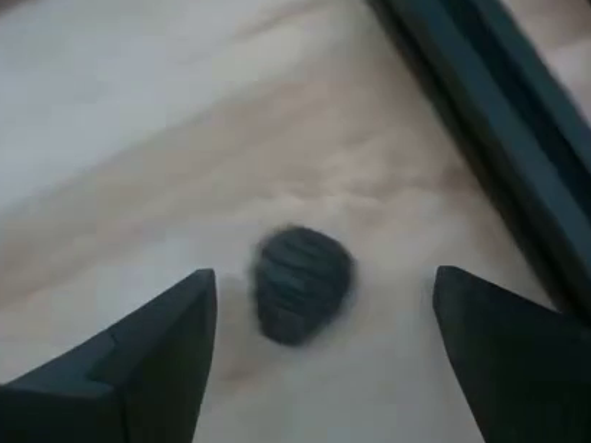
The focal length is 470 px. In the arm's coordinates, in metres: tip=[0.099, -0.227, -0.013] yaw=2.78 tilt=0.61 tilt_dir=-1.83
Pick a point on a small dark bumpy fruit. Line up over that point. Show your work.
Small dark bumpy fruit: pixel (304, 266)
Going straight down, the gripper lands at: (328, 284)
Gap right in the image ≈ -0.006 m
Gap up in the image ≈ 0.004 m
Image right, in the arm's axes = (cos(yaw), sin(yaw)) = (cos(2.78), sin(2.78)) = (-0.935, 0.354)
Image up, in the arm's axes = (-sin(yaw), cos(yaw)) = (-0.354, -0.935)
Move = gap right × image right + gap up × image up = -0.006 × (-0.935, 0.354) + 0.004 × (-0.354, -0.935) = (0.004, -0.006) m
Target = tip + move = (0.099, -0.227) + (0.004, -0.006) = (0.103, -0.233) m
Length of the move = √(0.004² + (-0.006)²) = 0.007 m
Already lined up (within 0.02 m)? 0.007 < 0.02, so yes
